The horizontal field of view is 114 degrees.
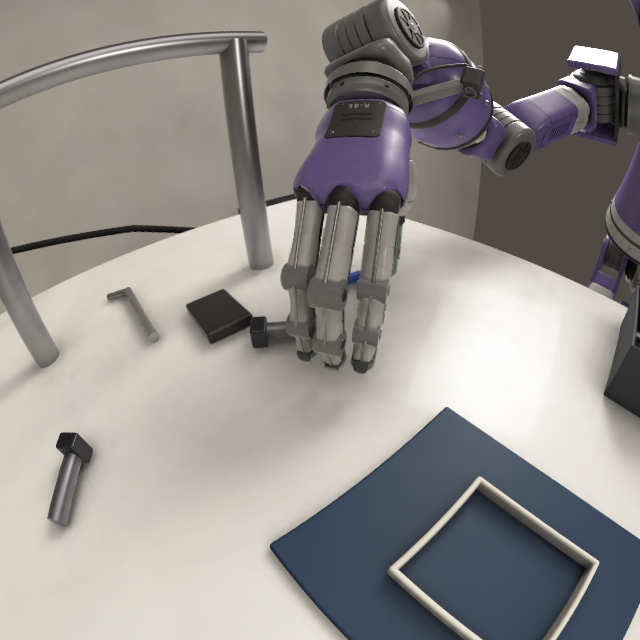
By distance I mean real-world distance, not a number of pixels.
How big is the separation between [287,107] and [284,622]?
1.33 metres

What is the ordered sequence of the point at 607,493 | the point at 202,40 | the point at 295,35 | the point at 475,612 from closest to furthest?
the point at 475,612 < the point at 607,493 < the point at 202,40 < the point at 295,35

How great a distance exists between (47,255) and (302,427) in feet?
3.47

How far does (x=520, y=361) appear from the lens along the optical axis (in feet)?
0.64

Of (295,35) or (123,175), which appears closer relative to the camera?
(123,175)

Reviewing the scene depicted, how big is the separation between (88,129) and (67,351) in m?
0.86

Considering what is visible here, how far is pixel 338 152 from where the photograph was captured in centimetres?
15.9

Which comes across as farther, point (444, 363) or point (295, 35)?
point (295, 35)

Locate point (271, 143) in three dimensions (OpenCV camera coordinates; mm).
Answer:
(-182, -663, 1072)

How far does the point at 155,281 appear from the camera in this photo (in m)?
0.34

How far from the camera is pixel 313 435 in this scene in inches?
6.52

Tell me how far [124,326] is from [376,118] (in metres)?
0.27

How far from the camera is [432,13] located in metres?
1.14

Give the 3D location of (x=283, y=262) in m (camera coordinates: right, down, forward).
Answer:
(-0.040, -0.063, 0.349)

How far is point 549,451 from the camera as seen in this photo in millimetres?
136

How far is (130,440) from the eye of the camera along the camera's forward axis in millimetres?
163

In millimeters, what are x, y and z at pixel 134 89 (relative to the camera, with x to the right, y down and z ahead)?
(-570, -708, 690)

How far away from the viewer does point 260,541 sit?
11.7 cm

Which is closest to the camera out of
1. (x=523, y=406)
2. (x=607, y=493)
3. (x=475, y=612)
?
(x=475, y=612)

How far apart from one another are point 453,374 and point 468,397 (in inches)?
0.83

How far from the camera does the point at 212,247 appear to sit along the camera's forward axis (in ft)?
1.35

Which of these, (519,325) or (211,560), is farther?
(519,325)

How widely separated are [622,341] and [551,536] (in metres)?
0.17
